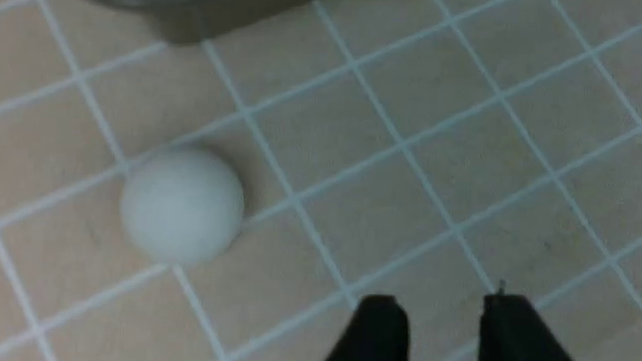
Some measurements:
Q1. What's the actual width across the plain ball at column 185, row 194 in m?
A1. Approximately 0.039 m.

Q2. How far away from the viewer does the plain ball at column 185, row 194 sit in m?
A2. Approximately 0.293 m.

